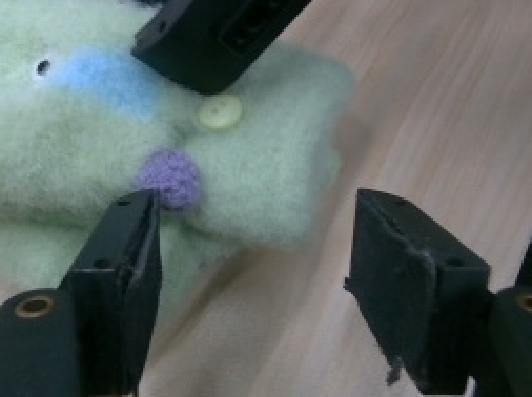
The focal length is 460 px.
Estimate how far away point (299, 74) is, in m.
0.107
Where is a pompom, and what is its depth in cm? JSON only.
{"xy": [169, 177], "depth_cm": 9.3}
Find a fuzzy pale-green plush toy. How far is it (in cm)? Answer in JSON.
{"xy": [36, 137], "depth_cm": 9.3}
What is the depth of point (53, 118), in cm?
9.4
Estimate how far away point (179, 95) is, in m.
0.100
